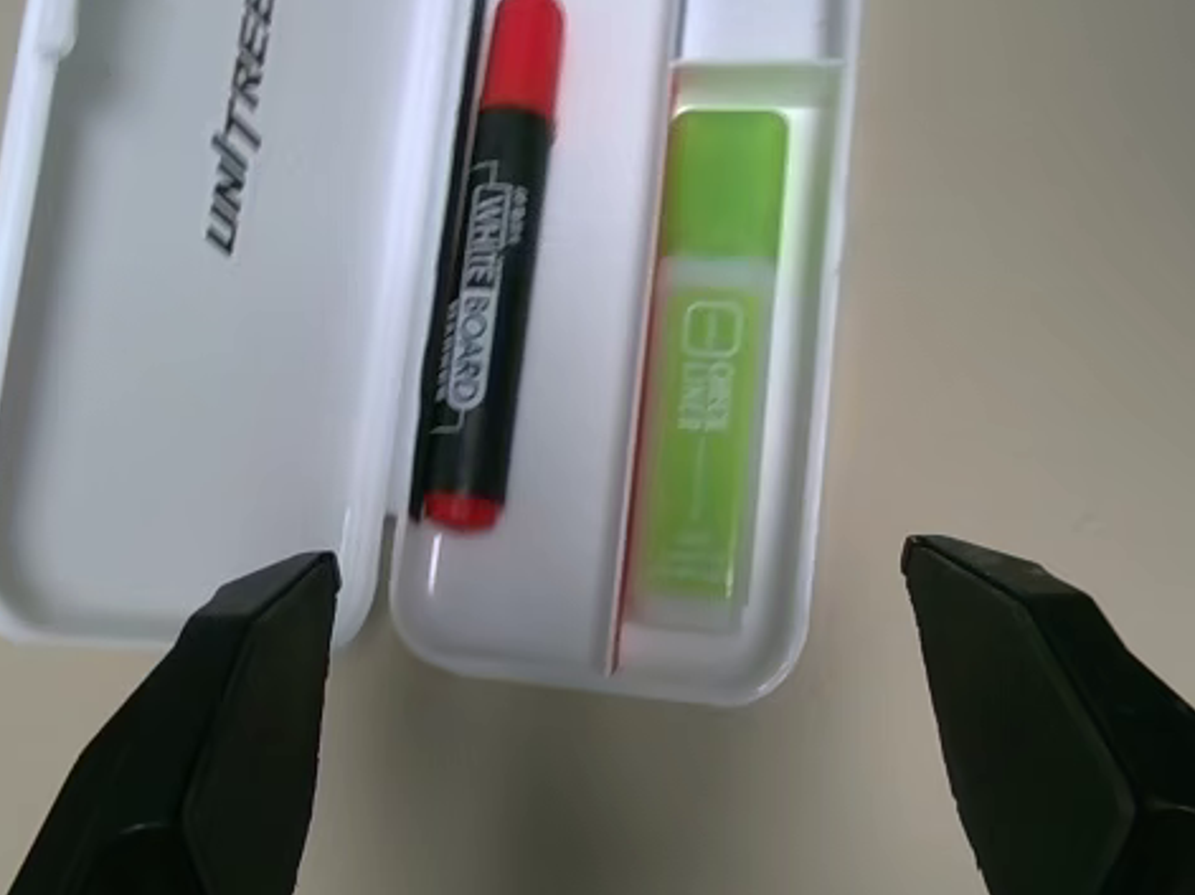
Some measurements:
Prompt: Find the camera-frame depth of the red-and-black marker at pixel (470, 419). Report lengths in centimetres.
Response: 20.9 cm

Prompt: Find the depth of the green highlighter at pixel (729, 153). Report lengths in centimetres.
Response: 21.5 cm

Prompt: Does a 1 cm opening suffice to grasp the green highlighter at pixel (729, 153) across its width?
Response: nope

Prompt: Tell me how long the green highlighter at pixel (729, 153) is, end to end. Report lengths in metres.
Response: 0.114 m

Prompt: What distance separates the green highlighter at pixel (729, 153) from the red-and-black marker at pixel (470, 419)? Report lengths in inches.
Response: 3.2 in

